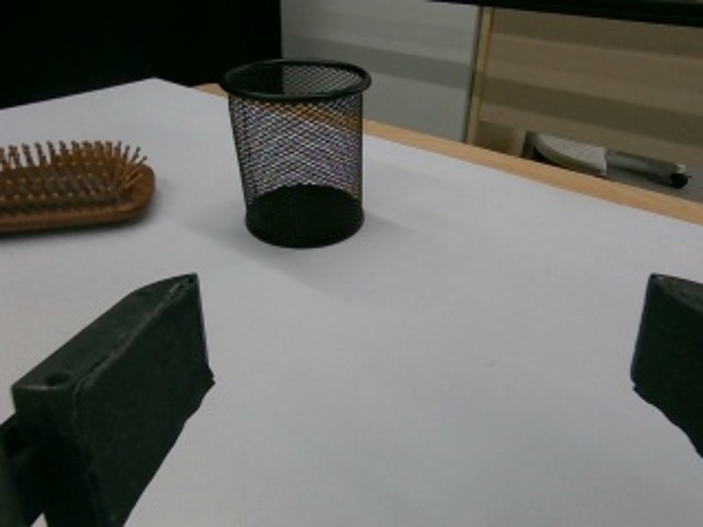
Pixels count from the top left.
### Tell me: right or left, which way does the hairbrush seen at (45, 187) have to move to be centred across the width of the photo?
right

### Based on the image, is the cup seen at (297, 154) less than 160 millimeters across? (Y/N)
Y

### Horizontal direction for moving the hairbrush seen at (45, 187) to the cup seen at (297, 154)? (left/right)
right

